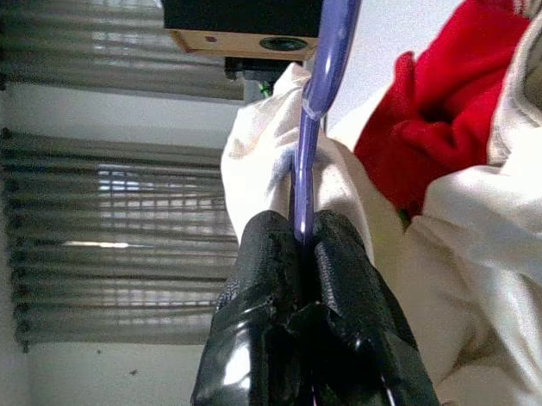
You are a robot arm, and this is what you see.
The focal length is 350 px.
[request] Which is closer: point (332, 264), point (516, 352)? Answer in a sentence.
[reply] Pretty sure it's point (332, 264).
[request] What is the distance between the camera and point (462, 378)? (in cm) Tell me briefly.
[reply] Estimated at 14.6 centimeters.
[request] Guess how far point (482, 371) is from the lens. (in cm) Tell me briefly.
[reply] Somewhere near 14.2 centimeters.
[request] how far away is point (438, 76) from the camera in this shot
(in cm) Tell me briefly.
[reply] Roughly 19.7 centimeters.
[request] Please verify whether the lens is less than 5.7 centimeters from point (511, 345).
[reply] No.
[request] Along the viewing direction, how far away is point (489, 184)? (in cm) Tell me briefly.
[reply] About 12.7 centimeters from the camera.
